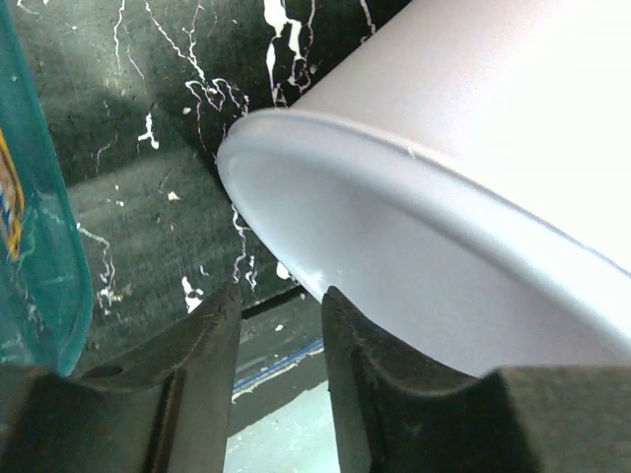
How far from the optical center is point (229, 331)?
11.9cm

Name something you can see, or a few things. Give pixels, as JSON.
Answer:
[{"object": "container", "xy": [487, 148]}]

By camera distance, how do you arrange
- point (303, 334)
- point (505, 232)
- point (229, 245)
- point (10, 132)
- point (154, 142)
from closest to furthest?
point (505, 232) < point (10, 132) < point (154, 142) < point (229, 245) < point (303, 334)

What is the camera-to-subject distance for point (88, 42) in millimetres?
156

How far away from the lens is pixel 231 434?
343 millimetres

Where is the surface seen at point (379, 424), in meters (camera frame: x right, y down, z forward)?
(0.009, 0.027, 0.063)

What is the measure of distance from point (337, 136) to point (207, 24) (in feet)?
0.366

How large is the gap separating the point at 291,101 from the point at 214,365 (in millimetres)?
164

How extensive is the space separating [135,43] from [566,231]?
16.4 centimetres

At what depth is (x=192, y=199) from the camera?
0.217 meters

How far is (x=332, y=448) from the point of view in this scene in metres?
0.485

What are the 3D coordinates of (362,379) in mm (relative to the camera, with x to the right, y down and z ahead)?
(8, 25, 76)

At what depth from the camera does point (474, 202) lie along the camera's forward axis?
9.1 cm

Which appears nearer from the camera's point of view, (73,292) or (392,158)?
(392,158)

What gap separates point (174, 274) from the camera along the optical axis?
9.15 inches

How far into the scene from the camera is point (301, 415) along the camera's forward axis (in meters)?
0.398

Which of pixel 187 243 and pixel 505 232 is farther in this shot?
pixel 187 243

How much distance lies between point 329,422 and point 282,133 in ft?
1.296
